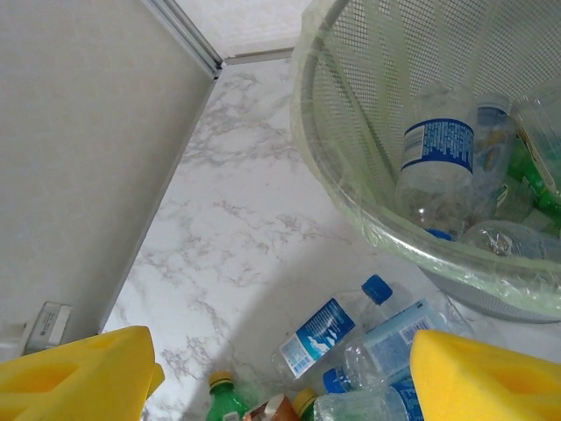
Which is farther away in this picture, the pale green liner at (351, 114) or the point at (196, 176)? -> the point at (196, 176)
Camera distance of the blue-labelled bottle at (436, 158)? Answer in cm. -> approximately 27.3 cm
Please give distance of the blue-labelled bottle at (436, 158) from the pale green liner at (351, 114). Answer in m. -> approximately 0.077 m
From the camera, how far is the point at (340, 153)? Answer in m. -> approximately 0.188 m
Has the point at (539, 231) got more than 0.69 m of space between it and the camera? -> no
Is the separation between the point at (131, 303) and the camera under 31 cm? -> no
